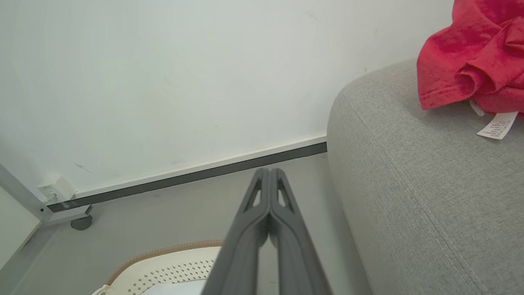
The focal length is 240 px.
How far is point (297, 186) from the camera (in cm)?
74.7
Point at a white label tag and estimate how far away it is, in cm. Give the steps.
Location: (496, 126)
Edge pixels: (487, 138), (513, 112)
Apparent size = sqrt((513 - 487)^2 + (138 - 112)^2) = 37 px
Physical size ≈ 3.3 cm
Depth = focal length * physical size / apparent size = 240 * 3.3 / 37 = 21.4 cm
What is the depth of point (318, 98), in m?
0.728
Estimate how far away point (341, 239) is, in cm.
57.2
